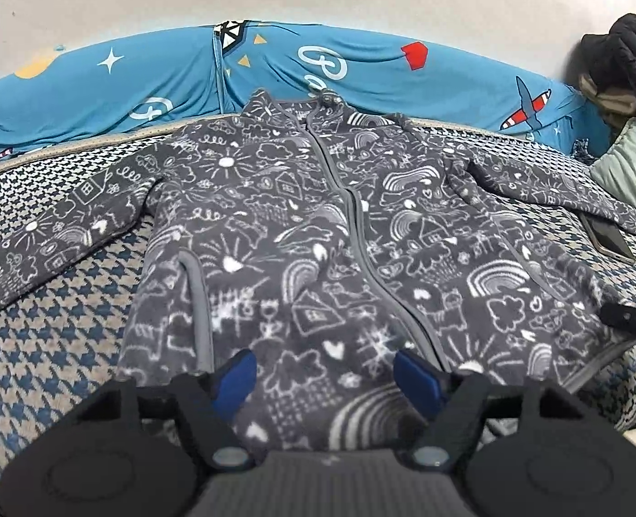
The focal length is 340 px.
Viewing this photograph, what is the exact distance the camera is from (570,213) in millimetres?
378

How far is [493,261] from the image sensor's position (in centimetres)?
25.1

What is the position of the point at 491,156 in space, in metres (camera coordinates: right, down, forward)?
(0.248, -0.150, 0.427)

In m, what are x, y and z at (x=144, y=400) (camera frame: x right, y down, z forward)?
(-0.049, 0.039, 0.081)

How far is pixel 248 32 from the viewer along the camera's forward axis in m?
0.453

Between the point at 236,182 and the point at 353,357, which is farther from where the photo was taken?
the point at 236,182

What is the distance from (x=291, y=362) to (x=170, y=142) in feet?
0.991

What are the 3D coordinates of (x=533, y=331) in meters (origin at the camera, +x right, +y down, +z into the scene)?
(0.147, 0.048, 0.193)

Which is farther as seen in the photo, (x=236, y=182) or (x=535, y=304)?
(x=236, y=182)

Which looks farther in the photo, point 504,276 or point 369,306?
point 504,276

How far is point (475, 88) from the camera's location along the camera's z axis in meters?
0.558

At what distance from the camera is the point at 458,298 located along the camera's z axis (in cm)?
21.5

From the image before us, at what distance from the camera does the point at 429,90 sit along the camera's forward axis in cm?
54.3

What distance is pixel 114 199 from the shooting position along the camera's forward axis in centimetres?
27.7

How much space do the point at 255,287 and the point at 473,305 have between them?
14.3 centimetres

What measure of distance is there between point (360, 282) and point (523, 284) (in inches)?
5.18

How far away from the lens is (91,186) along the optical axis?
309 millimetres

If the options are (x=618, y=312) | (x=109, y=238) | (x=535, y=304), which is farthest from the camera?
(x=109, y=238)

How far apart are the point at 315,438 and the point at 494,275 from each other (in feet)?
0.611

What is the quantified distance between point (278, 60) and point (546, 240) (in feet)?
1.504

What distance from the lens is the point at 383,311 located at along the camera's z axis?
0.637 feet

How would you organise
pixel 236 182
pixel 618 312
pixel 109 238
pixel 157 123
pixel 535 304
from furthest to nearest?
pixel 157 123, pixel 236 182, pixel 109 238, pixel 535 304, pixel 618 312

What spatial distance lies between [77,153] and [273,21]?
0.388 m
